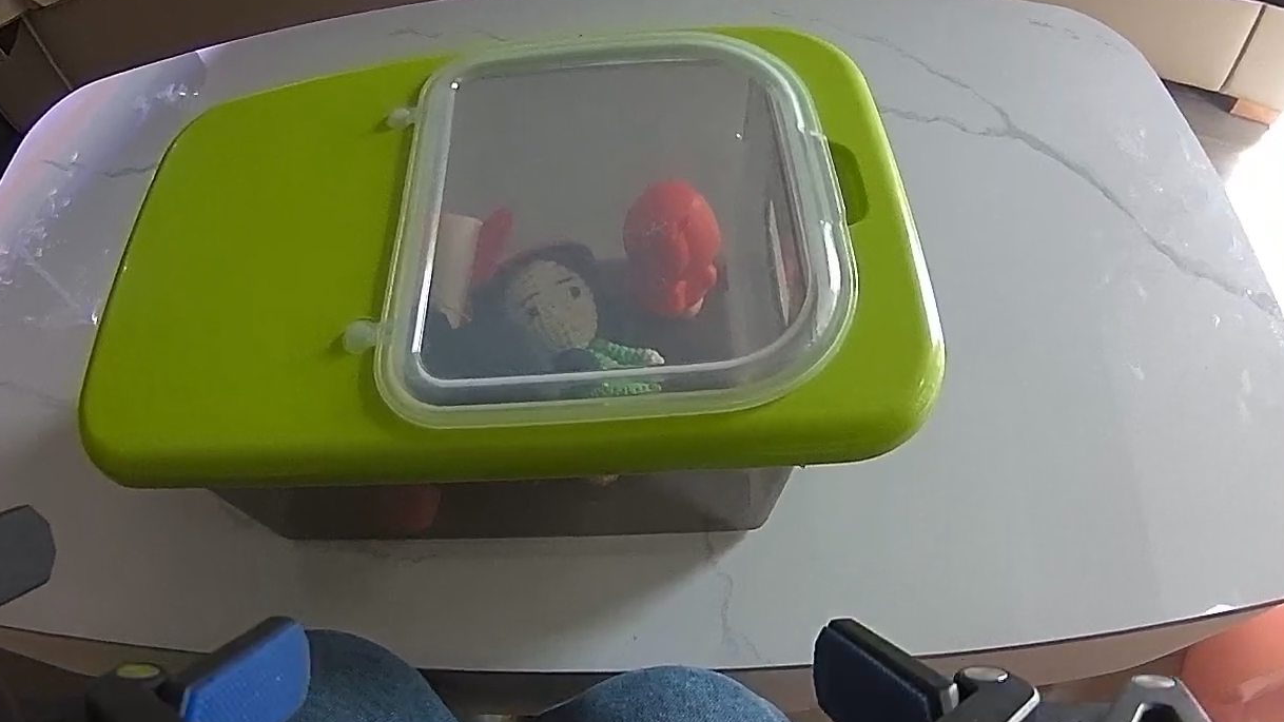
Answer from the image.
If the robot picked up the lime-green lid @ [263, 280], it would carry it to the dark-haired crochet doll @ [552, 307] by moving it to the right in the frame.
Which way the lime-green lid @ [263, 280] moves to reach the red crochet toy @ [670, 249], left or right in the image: right.
